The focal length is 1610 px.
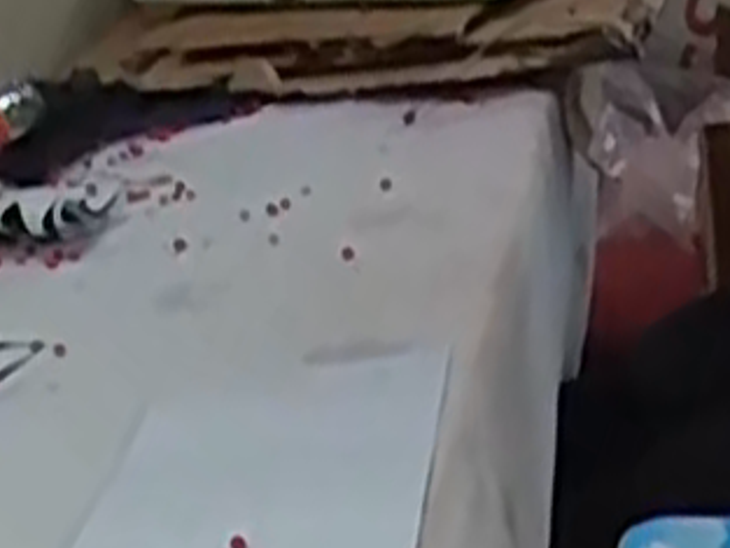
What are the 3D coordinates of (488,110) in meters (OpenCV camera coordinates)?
(0.089, -0.117, 1.153)

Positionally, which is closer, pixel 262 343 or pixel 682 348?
pixel 262 343

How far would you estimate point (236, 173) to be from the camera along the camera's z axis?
112.4 cm

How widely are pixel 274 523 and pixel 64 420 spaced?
7.11 inches

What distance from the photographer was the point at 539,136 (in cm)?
110.7

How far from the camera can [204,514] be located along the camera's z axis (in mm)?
680

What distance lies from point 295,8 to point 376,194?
0.461 meters

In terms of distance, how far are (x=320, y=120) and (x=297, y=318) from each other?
1.258 ft

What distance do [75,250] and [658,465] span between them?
0.519 metres

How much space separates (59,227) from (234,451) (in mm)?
367

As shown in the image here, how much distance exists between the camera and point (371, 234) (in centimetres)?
97.8

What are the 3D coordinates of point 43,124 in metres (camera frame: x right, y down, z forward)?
(-0.256, -0.119, 1.295)

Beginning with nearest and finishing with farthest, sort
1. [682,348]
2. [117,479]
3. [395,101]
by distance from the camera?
[117,479] < [395,101] < [682,348]

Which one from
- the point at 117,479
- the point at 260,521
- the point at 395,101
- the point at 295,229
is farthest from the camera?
the point at 395,101

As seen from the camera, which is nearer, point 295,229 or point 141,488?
point 141,488

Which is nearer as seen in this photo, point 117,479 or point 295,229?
point 117,479

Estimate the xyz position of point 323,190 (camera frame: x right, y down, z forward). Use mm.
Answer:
(-27, -55, 1060)

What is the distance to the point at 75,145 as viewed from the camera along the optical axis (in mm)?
1270

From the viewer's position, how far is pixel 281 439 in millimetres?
725

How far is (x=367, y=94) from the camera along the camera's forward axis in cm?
125.3

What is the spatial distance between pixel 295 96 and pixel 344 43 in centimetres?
6.5

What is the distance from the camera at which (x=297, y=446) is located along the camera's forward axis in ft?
2.344

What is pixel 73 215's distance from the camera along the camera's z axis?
105.9 centimetres
